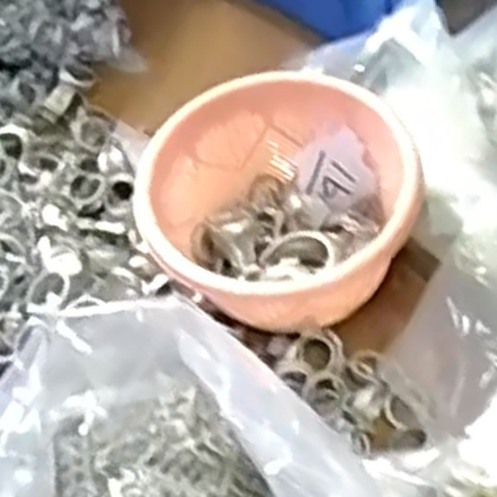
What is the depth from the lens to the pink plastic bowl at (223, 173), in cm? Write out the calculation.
Edge pixels: (132, 201), (423, 201)
Actual span across the view: about 16.4 cm
Span in the image = 423 - 132 = 291 px
Focal length: about 990 px
Depth = focal length * actual span / span in the image = 990 * 16.4 / 291 = 55.8 cm
